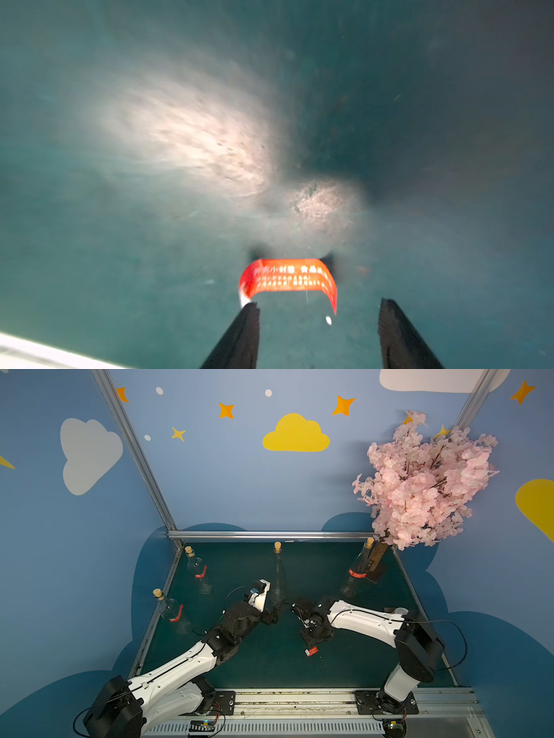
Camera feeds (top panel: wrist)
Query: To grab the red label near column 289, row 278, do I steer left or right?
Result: Left
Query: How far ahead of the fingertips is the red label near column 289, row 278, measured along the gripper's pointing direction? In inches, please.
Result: ~1.6 in
